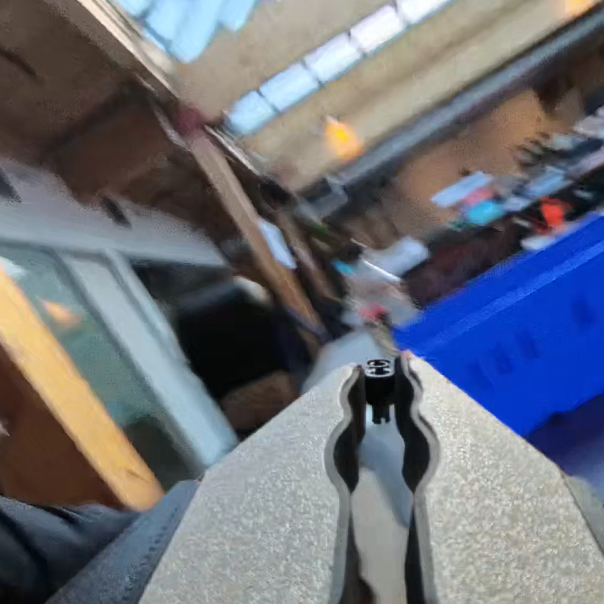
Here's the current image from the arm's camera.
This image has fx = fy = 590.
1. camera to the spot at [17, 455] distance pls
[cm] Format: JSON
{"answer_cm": 110.6}
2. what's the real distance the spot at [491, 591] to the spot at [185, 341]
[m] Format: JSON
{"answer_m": 0.208}
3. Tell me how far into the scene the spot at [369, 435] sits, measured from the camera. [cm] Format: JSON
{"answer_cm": 28.3}
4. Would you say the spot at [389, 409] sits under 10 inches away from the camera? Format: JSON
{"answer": true}
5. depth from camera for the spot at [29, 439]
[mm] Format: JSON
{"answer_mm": 1105}
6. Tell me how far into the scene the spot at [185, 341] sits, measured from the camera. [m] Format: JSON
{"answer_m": 0.262}
